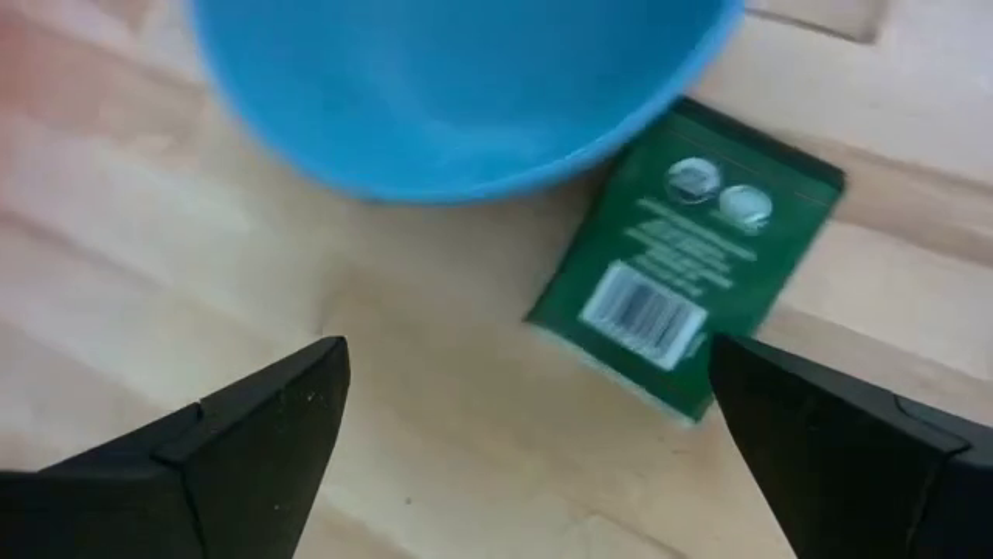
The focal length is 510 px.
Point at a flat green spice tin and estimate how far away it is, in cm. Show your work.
Location: (688, 280)
Endpoints: (610, 369), (758, 130)
Apparent size = √((758 − 610)² + (369 − 130)²) = 281 px
True size ≈ 7.9 cm
Distance = focal length × true size / apparent size = 510 × 7.9 / 281 = 14.3 cm
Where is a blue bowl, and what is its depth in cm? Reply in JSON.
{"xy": [464, 78], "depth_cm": 18.5}
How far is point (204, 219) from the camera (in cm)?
21.4
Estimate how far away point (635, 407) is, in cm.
17.2
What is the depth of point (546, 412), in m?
0.178
